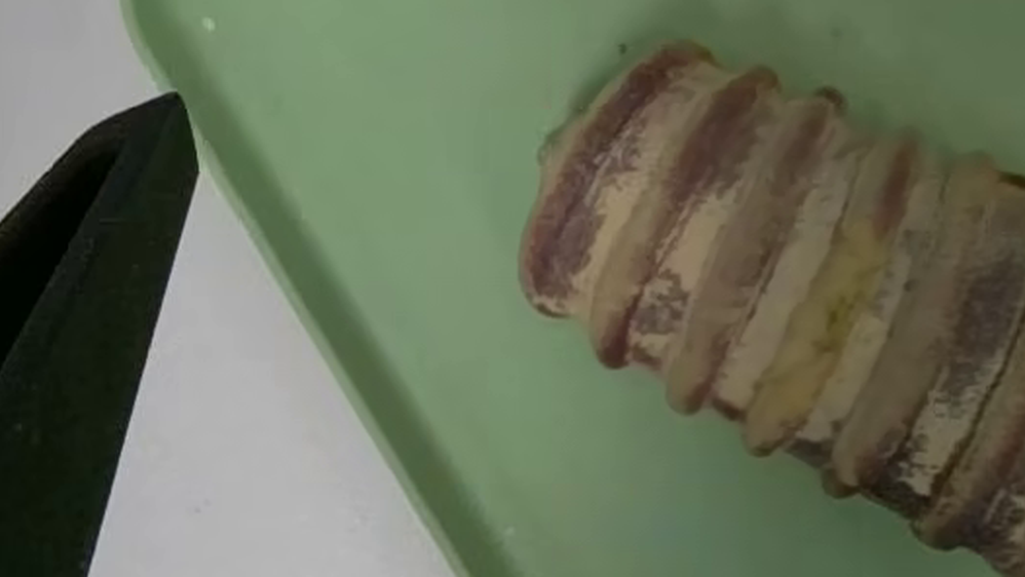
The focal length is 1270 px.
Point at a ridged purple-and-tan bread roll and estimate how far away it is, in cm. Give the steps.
Location: (868, 297)
Edge pixels: (861, 494), (1004, 172)
Span in pixels = √((1004 - 861)² + (494 - 172)²) = 352 px
Actual span ≈ 6.3 cm
Depth = focal length × actual span / span in pixels = 1270 × 6.3 / 352 = 22.7 cm
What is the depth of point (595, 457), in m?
0.268
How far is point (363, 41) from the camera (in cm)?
27.3
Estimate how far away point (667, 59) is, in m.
0.235
